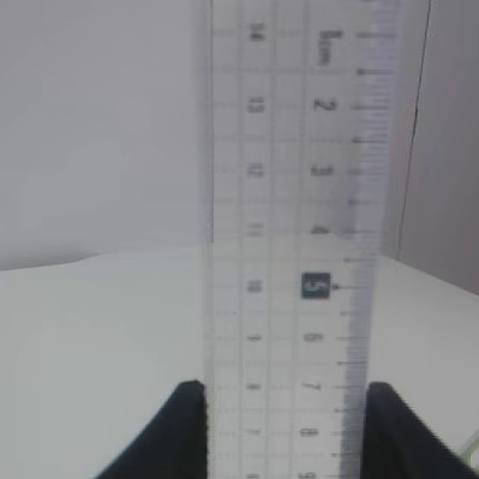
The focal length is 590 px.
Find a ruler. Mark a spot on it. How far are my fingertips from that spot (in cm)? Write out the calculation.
Where the fingertips would meet: at (284, 424), depth ≈ 12.0 cm
Ruler: at (300, 71), depth ≈ 8.9 cm
Forward = object depth - fingertip depth = 8.9 - 12.0 = -3.1 cm
Right of the fingertips ≈ 0.2 cm
Down from the fingertips ≈ -6.1 cm
Straight-line distance = √(forward² + right² + down²) = √((-3.1)² + 0.2² + (-6.1)²) = 6.8 cm
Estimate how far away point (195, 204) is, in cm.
90.8
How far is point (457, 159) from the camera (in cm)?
111.4
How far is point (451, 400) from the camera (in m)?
0.513
